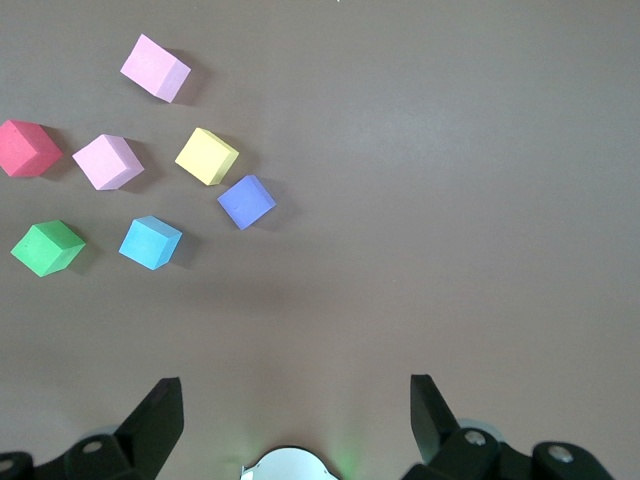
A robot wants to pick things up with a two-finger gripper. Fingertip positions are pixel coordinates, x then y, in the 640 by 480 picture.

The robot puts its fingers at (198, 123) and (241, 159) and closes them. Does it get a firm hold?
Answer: Yes

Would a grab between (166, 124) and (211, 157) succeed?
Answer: No

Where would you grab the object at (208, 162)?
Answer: [[199, 182], [234, 140]]

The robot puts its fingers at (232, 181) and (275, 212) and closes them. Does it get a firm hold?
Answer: Yes

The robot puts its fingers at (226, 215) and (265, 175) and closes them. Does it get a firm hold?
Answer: Yes

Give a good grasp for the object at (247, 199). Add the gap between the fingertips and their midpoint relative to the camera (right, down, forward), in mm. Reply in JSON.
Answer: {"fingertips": [[222, 191], [276, 210]], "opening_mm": 90, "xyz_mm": [-114, -64, 612]}

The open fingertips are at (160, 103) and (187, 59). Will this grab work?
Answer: Yes

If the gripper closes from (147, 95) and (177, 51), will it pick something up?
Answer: Yes

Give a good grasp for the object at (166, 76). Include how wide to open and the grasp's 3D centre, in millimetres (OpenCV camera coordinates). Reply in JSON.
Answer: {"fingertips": [[143, 91], [173, 50]], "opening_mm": 77, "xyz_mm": [-248, -258, 582]}

